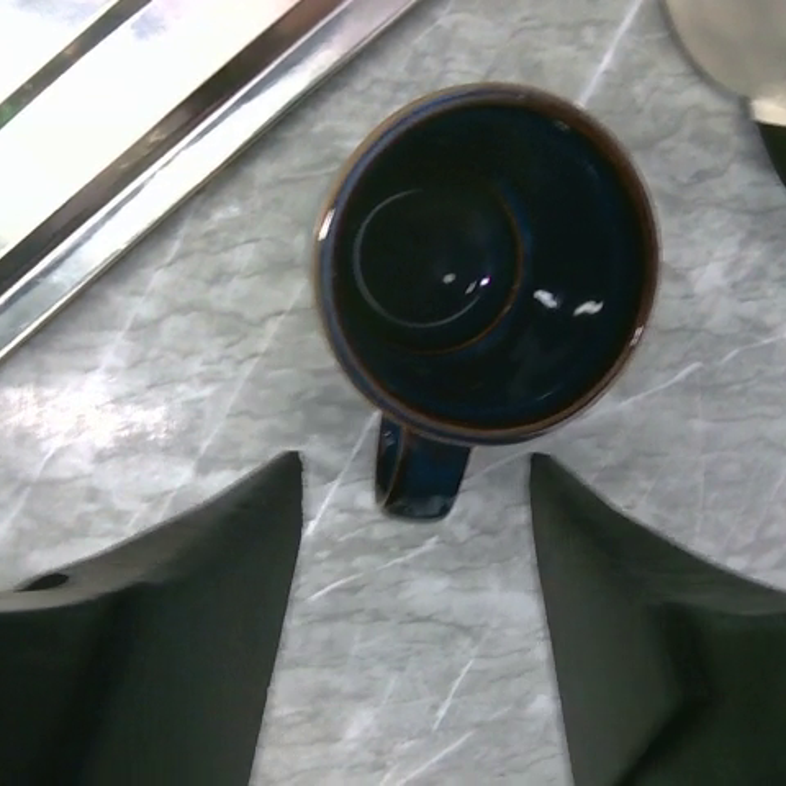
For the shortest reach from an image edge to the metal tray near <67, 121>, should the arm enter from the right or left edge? left
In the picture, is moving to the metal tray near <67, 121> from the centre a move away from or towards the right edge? away from
